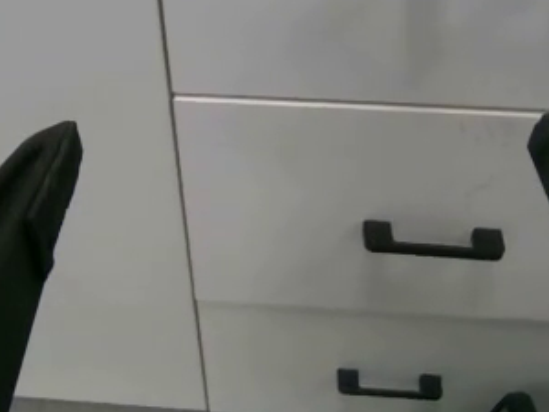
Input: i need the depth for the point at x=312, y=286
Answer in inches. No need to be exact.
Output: Close to 20in.
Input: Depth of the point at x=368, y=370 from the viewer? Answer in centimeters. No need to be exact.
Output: That's 60cm.
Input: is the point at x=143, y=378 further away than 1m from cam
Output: No.
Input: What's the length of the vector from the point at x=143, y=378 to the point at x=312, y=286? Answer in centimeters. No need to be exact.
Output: About 23cm, straight-line.
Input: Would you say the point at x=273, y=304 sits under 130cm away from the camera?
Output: Yes.
